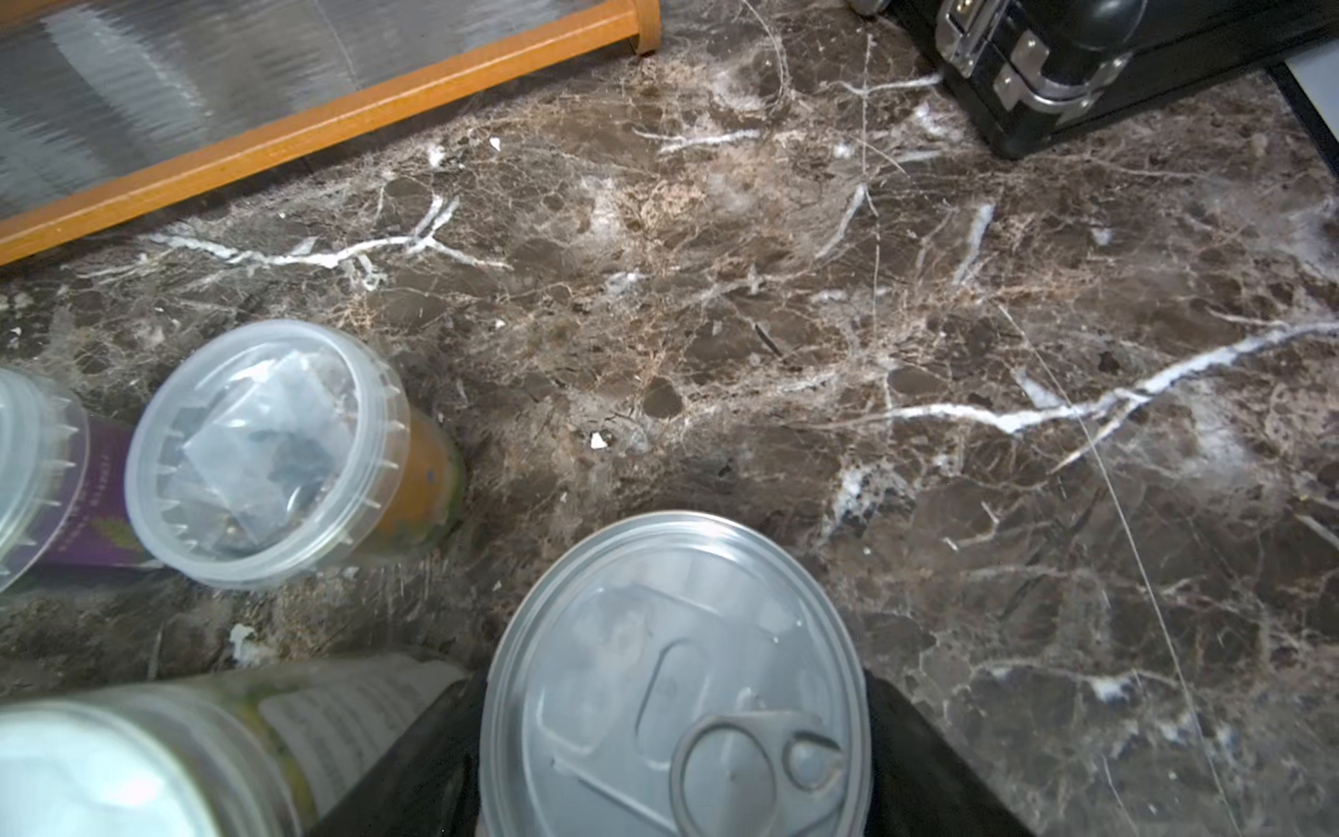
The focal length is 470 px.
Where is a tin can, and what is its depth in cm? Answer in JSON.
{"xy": [676, 710], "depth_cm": 8.8}
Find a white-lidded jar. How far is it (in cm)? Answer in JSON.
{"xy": [276, 431], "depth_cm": 13.0}
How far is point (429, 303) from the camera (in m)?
0.209
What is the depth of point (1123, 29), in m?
0.157
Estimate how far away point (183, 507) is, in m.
0.124
